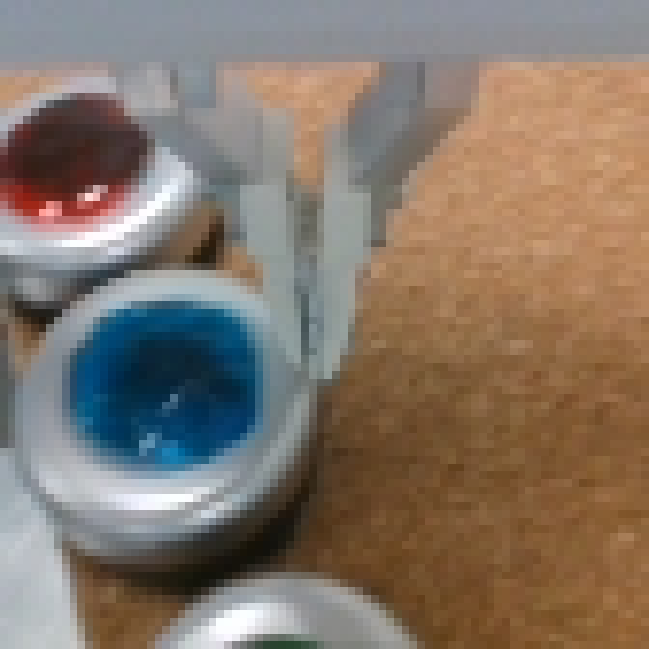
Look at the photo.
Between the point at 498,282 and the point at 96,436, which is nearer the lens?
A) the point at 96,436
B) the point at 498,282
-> A
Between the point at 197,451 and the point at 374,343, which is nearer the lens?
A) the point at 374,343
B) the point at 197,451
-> B
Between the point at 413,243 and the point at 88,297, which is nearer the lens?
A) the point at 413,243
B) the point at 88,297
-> B
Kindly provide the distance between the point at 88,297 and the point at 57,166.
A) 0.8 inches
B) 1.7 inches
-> B
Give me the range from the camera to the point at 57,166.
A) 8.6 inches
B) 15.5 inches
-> A
